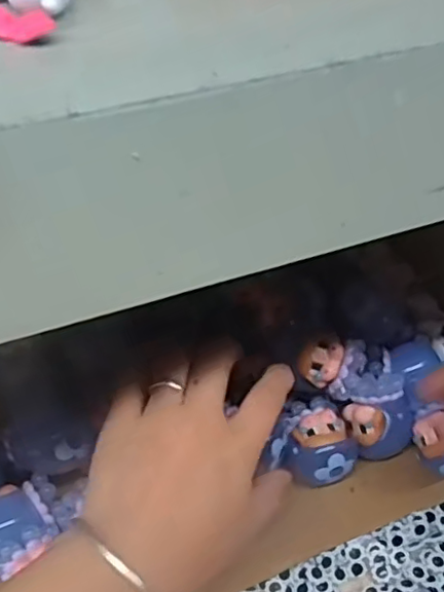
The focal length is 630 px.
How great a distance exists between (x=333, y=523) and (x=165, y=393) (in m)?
0.156

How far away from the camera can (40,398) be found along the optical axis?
15.58 inches

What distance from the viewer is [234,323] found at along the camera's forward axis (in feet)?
1.361

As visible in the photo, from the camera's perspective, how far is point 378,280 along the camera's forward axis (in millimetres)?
471

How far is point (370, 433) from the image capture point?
1.186 feet

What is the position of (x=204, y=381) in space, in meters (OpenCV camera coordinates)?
(-0.008, 0.042, 0.303)

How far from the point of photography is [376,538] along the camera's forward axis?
348mm

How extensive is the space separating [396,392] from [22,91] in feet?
0.859

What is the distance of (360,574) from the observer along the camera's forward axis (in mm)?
337

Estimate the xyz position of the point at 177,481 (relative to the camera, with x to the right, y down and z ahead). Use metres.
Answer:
(-0.019, 0.080, 0.269)

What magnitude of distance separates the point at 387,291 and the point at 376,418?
0.132m

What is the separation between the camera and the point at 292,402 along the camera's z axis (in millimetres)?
383

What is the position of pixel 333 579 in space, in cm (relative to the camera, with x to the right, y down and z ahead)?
(6.2, 16.0, 33.4)

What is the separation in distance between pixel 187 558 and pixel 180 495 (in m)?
0.026

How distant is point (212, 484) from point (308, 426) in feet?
0.352

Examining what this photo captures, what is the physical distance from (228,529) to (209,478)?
24mm

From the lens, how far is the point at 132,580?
23.3 centimetres

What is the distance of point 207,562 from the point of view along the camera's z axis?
25.8 centimetres
